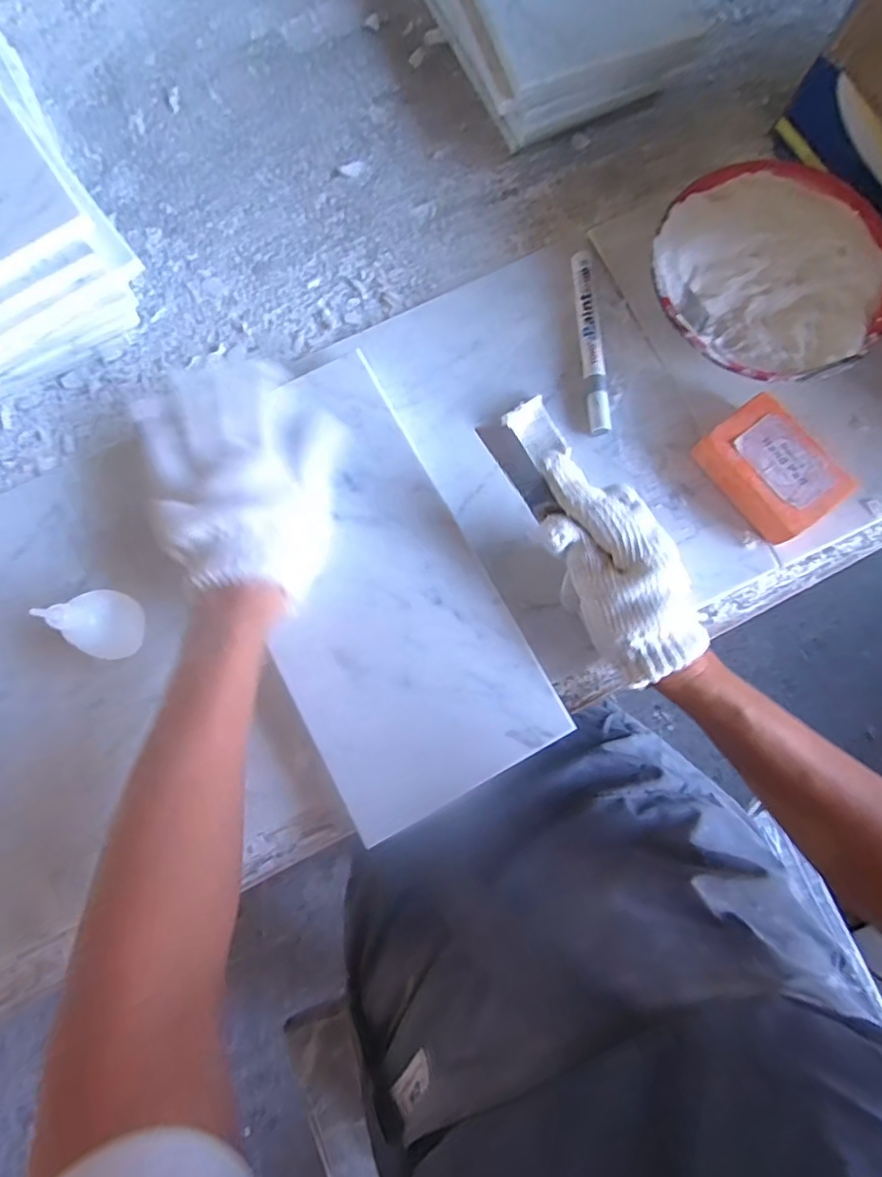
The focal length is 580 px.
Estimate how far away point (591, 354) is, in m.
0.426
